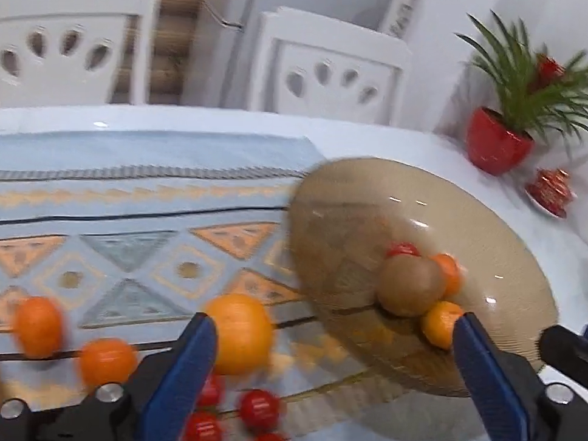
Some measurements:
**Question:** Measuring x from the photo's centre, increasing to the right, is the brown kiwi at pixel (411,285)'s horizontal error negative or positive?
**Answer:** positive

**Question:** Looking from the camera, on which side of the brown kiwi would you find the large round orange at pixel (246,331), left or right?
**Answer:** left

